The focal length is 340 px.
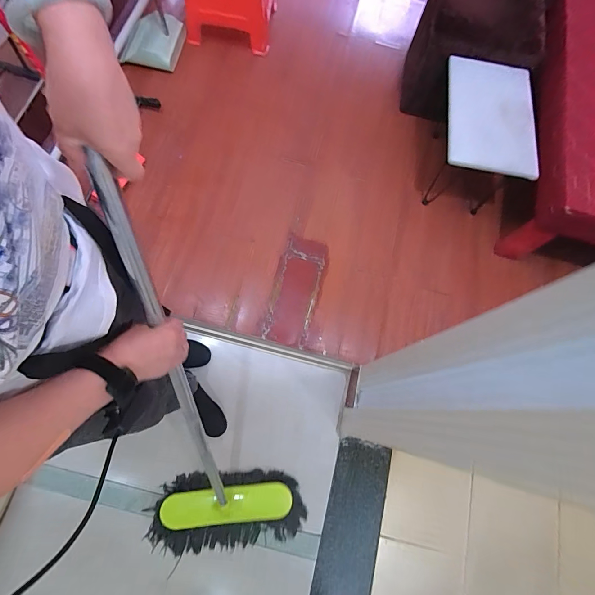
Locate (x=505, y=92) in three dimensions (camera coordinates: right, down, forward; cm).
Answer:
(78.7, -77.5, 129.8)

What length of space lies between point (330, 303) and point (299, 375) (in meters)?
0.296

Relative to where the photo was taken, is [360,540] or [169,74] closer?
[360,540]

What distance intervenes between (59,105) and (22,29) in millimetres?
53

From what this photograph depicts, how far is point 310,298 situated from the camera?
129.8 centimetres

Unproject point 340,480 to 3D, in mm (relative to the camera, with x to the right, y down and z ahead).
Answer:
(137, 585, 1095)

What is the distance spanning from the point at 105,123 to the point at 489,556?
4.600 ft

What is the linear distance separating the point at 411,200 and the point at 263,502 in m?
1.263

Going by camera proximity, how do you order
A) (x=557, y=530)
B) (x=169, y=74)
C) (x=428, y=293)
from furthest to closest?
1. (x=169, y=74)
2. (x=428, y=293)
3. (x=557, y=530)

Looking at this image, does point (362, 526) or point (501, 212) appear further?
point (501, 212)

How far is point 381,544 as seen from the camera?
107.7 cm

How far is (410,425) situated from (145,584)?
0.914 m

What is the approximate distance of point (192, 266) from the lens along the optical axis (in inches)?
59.31

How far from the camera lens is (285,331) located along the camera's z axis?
4.088ft

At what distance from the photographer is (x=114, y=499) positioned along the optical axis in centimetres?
101.6

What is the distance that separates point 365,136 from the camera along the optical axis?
164.9 cm

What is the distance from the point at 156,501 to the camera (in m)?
1.027

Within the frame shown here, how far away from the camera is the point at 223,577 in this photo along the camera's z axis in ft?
3.353

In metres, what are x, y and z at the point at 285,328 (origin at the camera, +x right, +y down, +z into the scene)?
(-0.044, 0.112, 1.253)

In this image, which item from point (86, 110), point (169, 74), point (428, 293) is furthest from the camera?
point (169, 74)

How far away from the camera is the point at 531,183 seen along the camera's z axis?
1.235m

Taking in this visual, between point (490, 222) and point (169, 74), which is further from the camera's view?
point (169, 74)

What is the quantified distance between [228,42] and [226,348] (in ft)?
5.141
